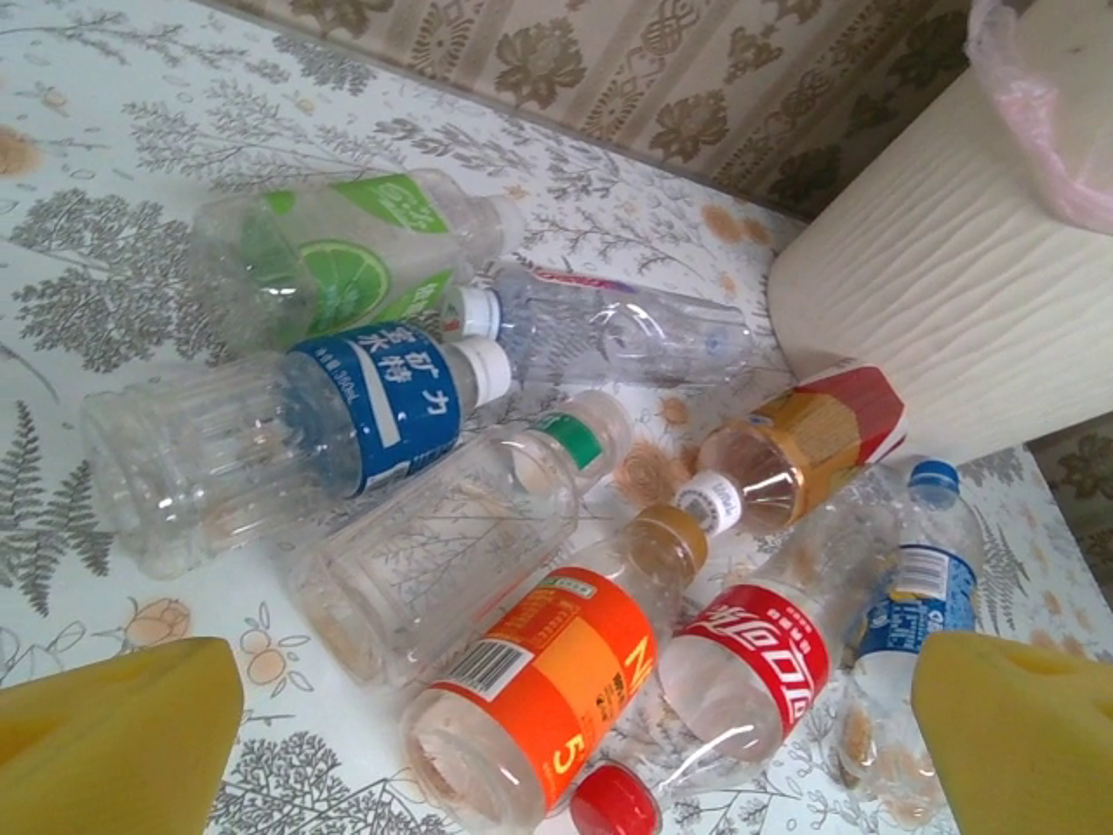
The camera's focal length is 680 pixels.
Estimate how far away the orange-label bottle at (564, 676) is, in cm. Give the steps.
Physical span ≈ 5.4 cm
Opposite edges: (506, 614), (609, 724)
Span in the image = √((609 - 506)² + (724 - 614)²) = 151 px
Depth = focal length · physical span / span in the image = 680 · 5.4 / 151 = 24.3 cm
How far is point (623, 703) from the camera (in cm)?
25.2
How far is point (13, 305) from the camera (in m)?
0.256
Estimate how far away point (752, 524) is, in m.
0.366
